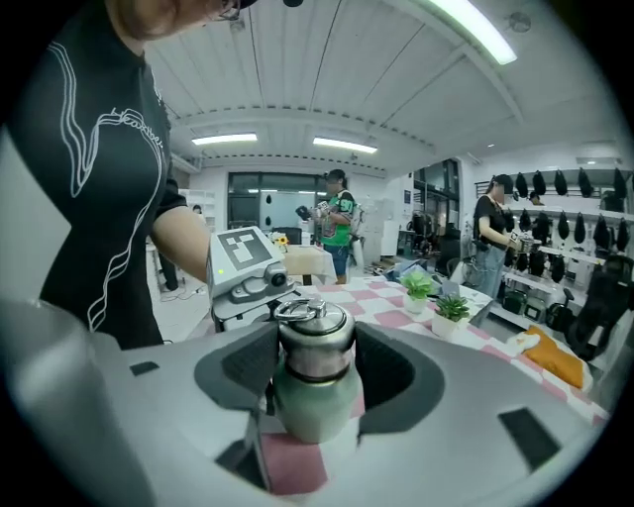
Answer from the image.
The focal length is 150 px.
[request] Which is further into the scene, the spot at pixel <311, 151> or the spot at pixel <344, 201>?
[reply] the spot at pixel <311, 151>
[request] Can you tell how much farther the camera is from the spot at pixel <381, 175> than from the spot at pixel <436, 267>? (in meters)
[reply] 1.85 m
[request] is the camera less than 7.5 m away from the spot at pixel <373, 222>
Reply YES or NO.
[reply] YES
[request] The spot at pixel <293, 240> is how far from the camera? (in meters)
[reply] 2.43 m
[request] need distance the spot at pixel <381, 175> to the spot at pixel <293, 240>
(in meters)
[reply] 3.45 m
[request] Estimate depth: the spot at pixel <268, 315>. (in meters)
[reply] 0.15 m
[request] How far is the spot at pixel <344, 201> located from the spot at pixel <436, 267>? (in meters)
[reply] 2.02 m
